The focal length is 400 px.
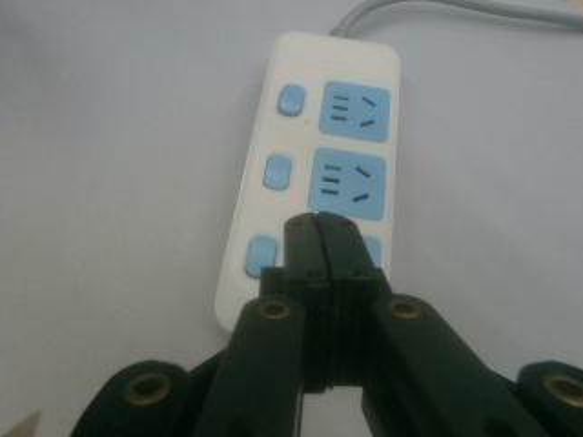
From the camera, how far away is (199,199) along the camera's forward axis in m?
0.209

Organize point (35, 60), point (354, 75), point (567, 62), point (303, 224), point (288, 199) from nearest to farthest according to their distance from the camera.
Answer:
point (303, 224) < point (288, 199) < point (354, 75) < point (35, 60) < point (567, 62)

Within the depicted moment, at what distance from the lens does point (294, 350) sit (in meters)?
0.062

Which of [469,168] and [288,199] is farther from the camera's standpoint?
[469,168]

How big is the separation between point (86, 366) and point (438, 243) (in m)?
0.180

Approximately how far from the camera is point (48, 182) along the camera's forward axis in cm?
20.6

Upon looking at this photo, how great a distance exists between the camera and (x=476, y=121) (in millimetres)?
243

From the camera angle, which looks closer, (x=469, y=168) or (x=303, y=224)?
(x=303, y=224)

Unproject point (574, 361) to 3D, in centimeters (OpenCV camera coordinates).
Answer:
(13.4, 6.8, 19.0)

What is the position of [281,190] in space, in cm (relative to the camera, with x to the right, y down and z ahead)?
(-0.5, -1.3, 18.3)

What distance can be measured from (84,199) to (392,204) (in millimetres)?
156

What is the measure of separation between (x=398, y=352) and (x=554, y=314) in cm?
18.0

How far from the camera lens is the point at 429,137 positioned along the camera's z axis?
0.773ft

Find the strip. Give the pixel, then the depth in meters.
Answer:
(325, 135), 0.196 meters

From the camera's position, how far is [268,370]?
0.188 ft

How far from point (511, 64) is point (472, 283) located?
0.158m

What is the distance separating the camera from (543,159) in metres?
0.235

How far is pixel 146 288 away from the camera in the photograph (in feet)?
0.619
